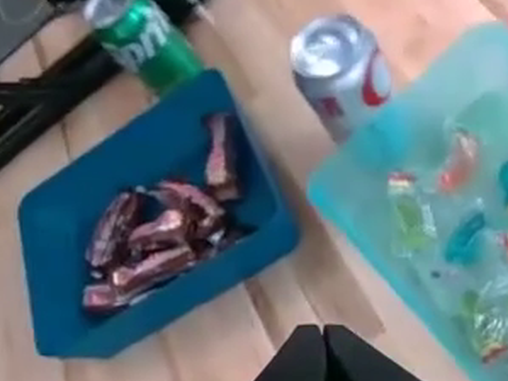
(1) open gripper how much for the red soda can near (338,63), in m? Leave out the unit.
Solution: 0.061
